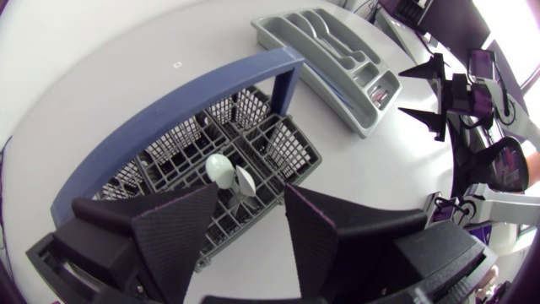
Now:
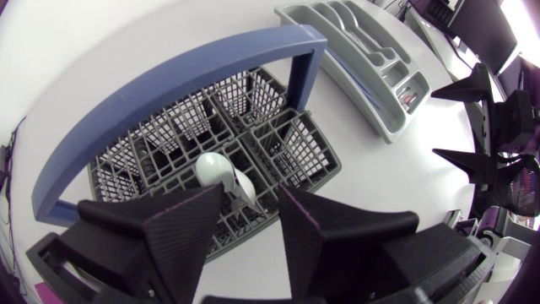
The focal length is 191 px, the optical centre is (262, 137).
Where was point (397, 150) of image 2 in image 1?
[372, 143]
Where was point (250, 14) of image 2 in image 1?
[227, 27]
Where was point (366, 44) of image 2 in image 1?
[337, 49]
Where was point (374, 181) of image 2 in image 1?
[352, 172]
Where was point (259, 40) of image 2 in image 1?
[255, 64]
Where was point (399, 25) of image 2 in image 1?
[369, 27]
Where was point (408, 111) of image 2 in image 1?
[380, 108]
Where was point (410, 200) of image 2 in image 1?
[391, 187]
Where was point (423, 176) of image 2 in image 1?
[399, 165]
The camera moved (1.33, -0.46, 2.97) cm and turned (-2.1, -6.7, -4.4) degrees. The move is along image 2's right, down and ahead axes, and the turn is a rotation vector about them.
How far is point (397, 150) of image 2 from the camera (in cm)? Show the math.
Match in image 1: (372, 143)
Lens distortion: too large to triangulate
Depth by eye ≈ 30.2 cm
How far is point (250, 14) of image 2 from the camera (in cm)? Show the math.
Match in image 1: (227, 27)
Lens distortion: too large to triangulate
Depth by eye ≈ 41.7 cm
